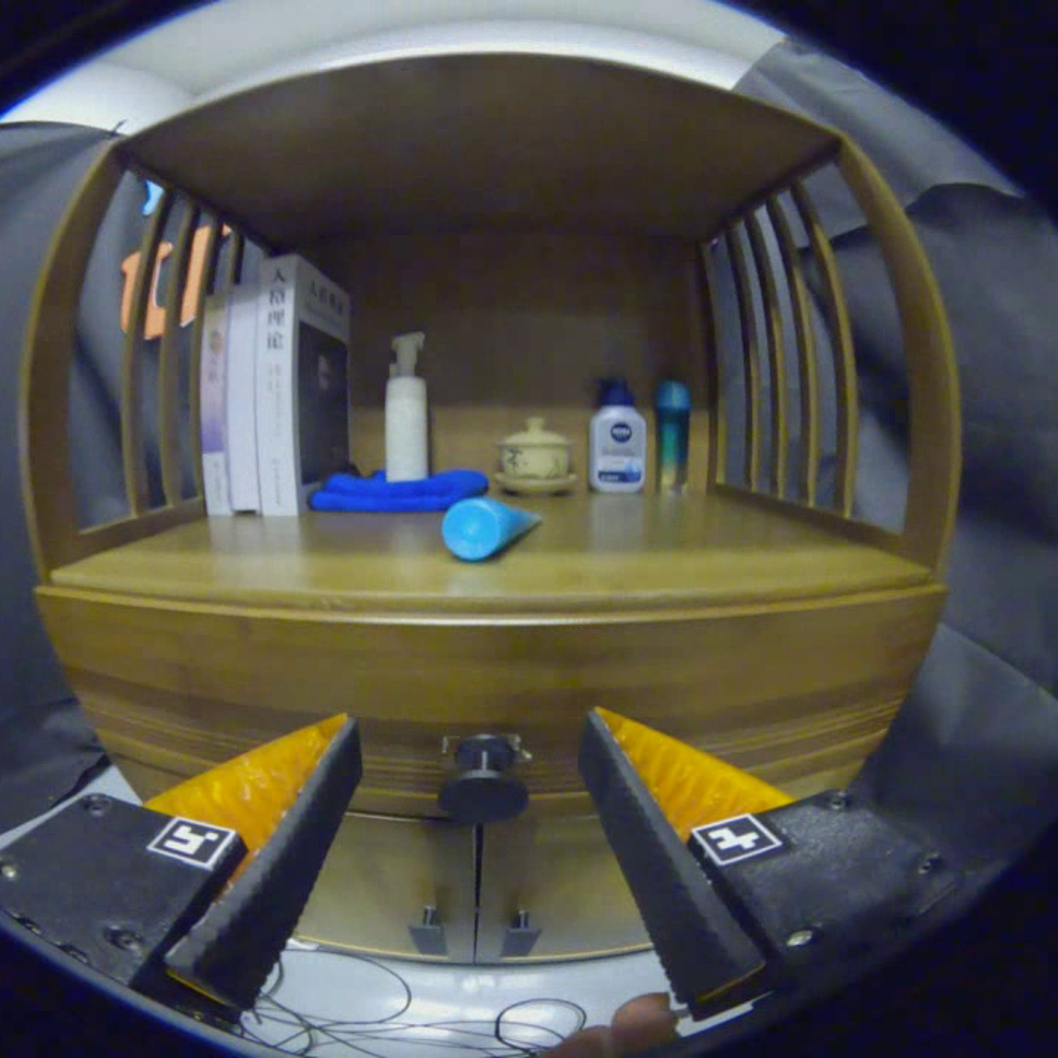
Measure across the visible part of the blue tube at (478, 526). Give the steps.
Actual span ≈ 3.7 cm
Edges: (448, 548), (508, 505)
Span in the image = √((508 − 448)² + (548 − 505)²) = 74 px
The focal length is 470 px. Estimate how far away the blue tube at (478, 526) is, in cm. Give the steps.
Depth = focal length × actual span ÷ span in the image = 470 × 3.7 ÷ 74 = 23.5 cm
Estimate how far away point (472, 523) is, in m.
0.23
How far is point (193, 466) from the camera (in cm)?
37.8
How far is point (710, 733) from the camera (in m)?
0.19
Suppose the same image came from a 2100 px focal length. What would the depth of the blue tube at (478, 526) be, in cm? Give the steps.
Depth = focal length × actual span ÷ span in the image = 2100 × 3.7 ÷ 74 = 105.0 cm
